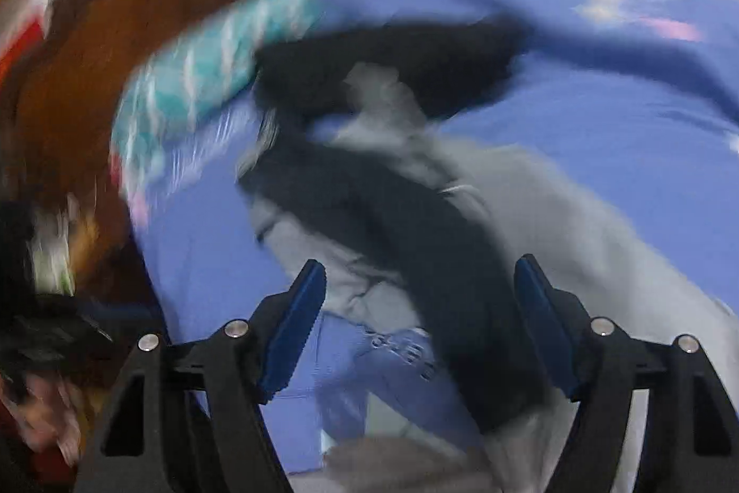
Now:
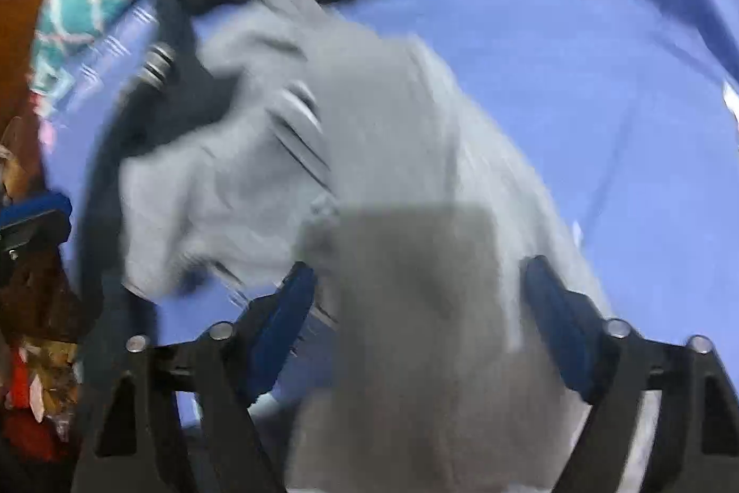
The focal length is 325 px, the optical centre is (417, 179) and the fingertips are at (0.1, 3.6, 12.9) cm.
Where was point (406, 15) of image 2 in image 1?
[486, 129]
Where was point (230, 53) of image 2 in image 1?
[349, 152]
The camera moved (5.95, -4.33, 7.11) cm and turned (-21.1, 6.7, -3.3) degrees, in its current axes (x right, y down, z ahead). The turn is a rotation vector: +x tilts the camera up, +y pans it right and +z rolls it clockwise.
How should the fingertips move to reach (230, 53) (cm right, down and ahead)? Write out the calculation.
Match in image 1: (349, 152)
Lens distortion: too large to triangulate
Depth ≈ 24.7 cm
Right of the camera ≈ -17.2 cm
Down from the camera ≈ -11.6 cm
Offset = (right, down, depth) - fingertips = (-17.2, -11.6, 24.7) - (0.1, 3.6, 12.9) = (-17.3, -15.2, 11.8) cm
Between the fingers? no
